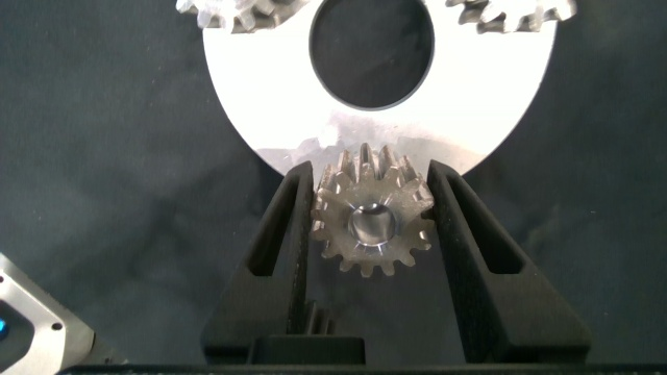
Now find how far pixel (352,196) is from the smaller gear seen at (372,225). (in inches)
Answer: Approximately 0.6 inches.
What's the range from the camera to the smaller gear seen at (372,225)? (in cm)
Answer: It's about 11.1 centimetres away.
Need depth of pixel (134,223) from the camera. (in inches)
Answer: Roughly 7.5 inches.
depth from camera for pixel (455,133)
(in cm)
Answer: 14.6 centimetres from the camera.
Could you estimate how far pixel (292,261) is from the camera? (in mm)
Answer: About 79 millimetres.
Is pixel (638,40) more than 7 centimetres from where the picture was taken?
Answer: Yes
